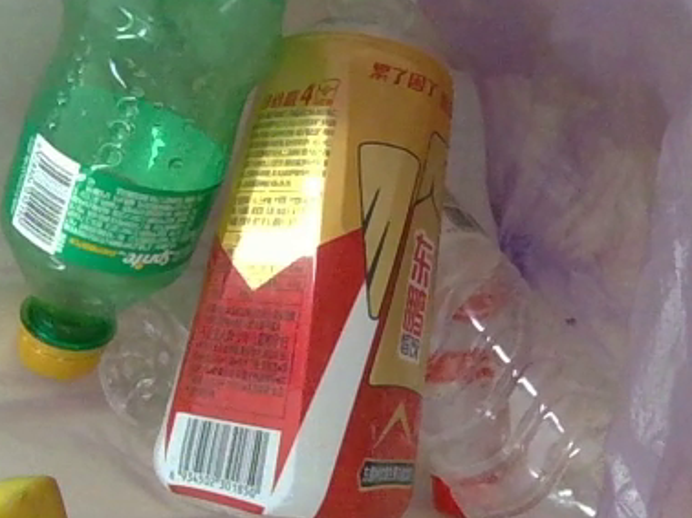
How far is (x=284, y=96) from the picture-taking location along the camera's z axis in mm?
213

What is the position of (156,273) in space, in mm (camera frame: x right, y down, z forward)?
(-58, 4, 222)

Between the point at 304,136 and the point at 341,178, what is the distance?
0.056 ft

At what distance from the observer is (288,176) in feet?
0.68

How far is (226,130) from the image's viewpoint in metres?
0.21

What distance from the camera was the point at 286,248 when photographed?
20.2cm

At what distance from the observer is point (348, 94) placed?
20.6 cm

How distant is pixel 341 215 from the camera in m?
0.20

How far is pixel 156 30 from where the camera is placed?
0.632 feet

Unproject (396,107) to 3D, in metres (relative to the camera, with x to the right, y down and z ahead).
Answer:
(0.015, -0.045, 0.209)

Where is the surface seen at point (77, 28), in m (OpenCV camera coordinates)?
(-0.074, -0.064, 0.197)

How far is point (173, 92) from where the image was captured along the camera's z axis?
201 mm

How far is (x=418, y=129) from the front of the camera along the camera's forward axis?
21.2cm
